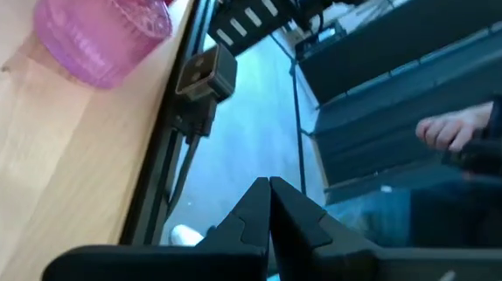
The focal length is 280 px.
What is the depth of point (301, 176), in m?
2.31
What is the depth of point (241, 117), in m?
1.92
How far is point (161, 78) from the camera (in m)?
0.26
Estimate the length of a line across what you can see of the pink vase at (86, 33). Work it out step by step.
Real size ≈ 8.7 cm
Endpoints: (37, 33), (170, 33)
Apparent size = 170 - 37 = 133 px
